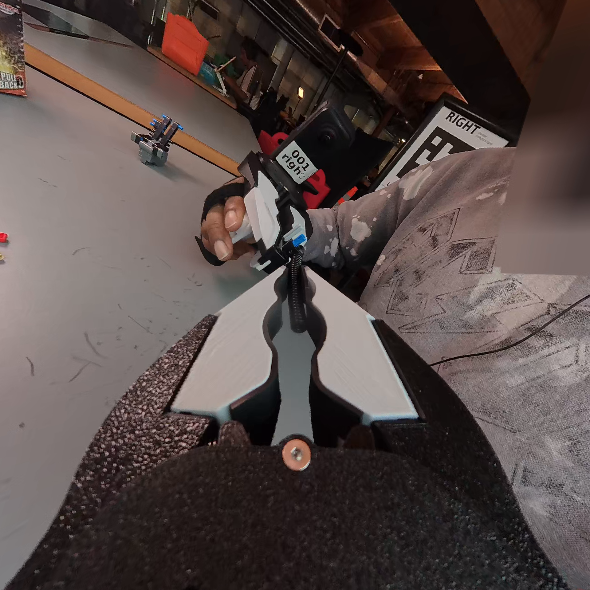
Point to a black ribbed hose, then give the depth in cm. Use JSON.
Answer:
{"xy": [296, 300], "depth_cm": 12.9}

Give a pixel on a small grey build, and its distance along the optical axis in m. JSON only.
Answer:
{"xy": [156, 143], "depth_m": 0.433}

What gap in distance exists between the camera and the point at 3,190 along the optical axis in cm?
24.1

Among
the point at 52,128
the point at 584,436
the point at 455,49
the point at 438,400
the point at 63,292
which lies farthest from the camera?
the point at 455,49

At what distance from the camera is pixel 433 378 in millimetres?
73

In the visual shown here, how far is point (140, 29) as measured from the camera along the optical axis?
2.550 metres

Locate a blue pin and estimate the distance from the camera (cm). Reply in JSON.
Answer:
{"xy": [299, 239], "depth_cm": 16.5}

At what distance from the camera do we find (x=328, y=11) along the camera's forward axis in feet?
15.012

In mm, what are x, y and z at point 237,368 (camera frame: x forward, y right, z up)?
(75, -17, -22)

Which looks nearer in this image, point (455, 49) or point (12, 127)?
point (12, 127)

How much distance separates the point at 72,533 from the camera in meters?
0.044

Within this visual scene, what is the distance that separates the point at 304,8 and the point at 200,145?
19.576 feet

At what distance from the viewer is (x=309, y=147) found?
0.835ft

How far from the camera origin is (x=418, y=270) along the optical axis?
0.278 metres

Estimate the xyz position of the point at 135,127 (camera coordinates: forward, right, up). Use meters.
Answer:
(0.533, -0.343, 0.359)

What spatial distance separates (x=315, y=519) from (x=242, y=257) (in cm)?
37.0

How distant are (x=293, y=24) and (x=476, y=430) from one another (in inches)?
259.73

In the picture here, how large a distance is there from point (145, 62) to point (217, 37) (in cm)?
466.4

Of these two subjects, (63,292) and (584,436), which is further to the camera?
(63,292)

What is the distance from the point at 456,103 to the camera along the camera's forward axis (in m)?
0.649
